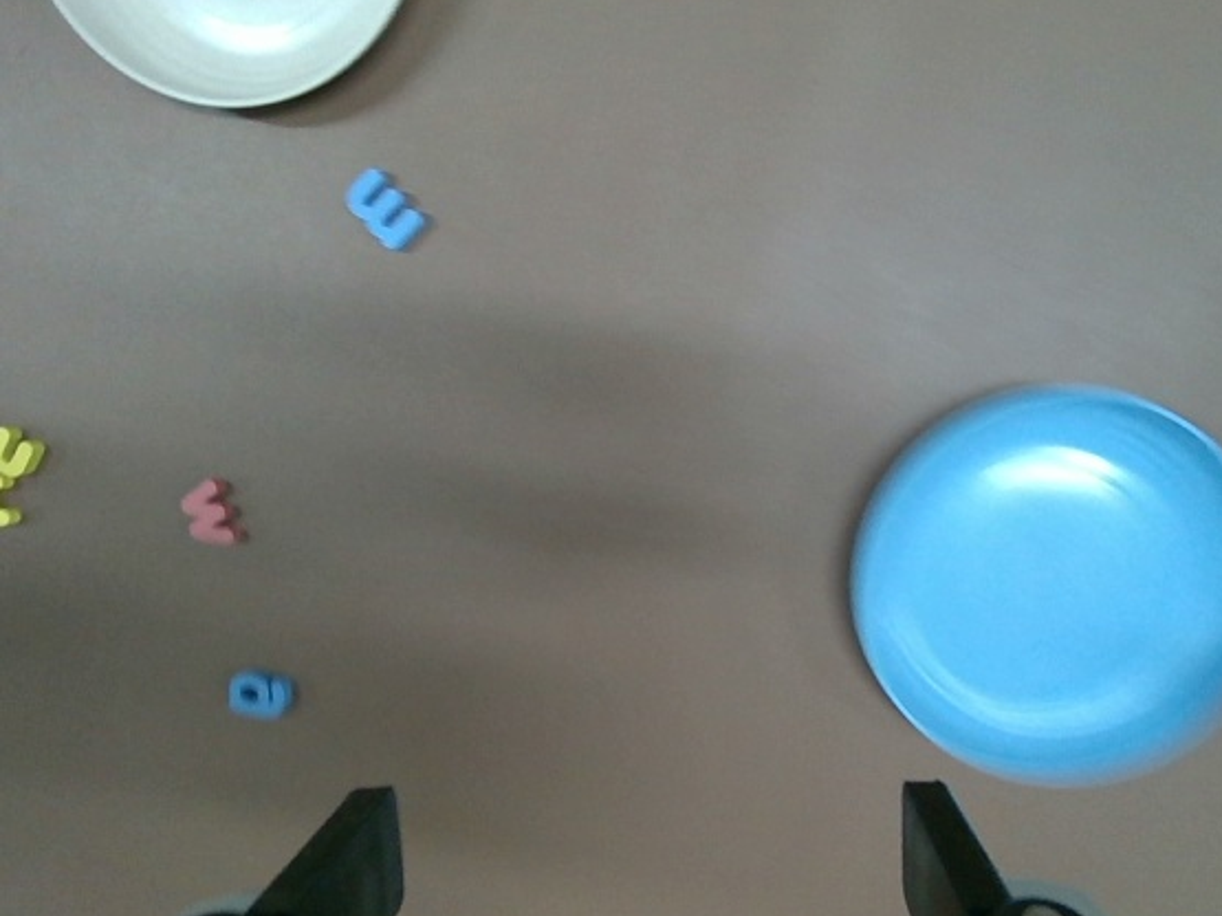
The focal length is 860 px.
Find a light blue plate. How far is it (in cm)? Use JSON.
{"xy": [1068, 564], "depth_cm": 42.8}
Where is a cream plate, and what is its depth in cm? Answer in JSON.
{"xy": [208, 29], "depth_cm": 41.6}
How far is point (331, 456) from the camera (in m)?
0.45
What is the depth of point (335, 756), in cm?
48.5
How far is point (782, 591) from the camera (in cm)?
44.6
